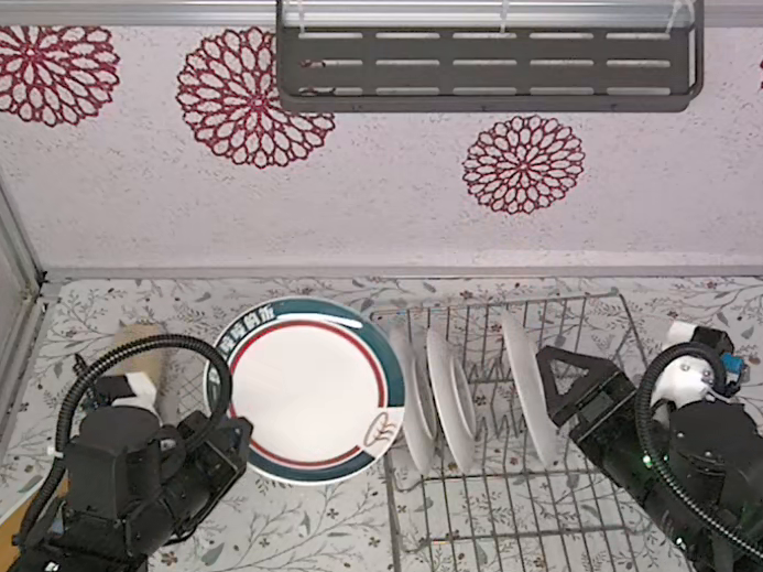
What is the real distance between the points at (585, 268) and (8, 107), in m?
0.845
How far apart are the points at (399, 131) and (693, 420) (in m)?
0.668
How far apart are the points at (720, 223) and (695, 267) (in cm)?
7.9
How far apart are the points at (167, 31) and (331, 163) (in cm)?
27.1
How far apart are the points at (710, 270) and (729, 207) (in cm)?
10.5
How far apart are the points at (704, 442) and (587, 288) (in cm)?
70.7
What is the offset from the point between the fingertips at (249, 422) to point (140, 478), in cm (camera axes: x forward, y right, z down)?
-19.7, -4.6, 2.4
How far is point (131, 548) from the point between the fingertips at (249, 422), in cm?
21.5
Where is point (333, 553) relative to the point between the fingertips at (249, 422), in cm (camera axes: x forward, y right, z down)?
16.4, 7.0, 16.7
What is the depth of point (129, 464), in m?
0.582
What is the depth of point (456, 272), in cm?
125.5
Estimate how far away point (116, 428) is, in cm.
59.4
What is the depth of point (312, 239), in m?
1.237
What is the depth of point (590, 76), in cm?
95.1
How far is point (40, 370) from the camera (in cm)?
112.3
